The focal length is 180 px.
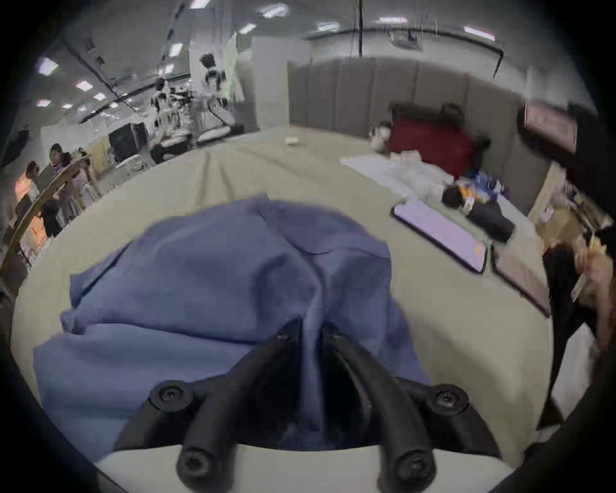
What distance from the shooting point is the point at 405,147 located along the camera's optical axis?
400 mm

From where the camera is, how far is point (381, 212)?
229 millimetres

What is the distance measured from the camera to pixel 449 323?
0.387ft

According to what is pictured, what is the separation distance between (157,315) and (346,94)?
794 millimetres

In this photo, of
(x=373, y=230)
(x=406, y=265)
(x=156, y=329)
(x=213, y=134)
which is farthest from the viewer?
(x=213, y=134)

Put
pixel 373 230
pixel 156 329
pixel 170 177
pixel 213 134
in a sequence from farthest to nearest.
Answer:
1. pixel 213 134
2. pixel 170 177
3. pixel 373 230
4. pixel 156 329

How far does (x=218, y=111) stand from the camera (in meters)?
1.874

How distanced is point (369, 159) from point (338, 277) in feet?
1.251

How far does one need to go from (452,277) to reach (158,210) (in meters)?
0.430

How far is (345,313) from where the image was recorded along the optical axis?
0.330 feet

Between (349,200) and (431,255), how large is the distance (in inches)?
5.22

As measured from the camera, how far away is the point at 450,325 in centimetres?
11.6

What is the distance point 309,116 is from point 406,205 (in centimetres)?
73.3

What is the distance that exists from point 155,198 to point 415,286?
45.0cm

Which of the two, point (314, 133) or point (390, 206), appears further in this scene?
point (314, 133)

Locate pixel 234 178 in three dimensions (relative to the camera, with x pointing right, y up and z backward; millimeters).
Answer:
(-138, 127, -308)

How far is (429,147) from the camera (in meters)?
0.353

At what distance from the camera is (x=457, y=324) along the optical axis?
0.116m

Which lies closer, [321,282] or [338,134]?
[321,282]

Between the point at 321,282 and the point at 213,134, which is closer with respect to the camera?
the point at 321,282

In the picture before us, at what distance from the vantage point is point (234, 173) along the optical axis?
1.066 feet

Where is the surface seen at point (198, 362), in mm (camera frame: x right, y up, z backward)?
(-62, -65, -77)

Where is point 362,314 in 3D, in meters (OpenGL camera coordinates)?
(0.032, -0.040, -0.101)
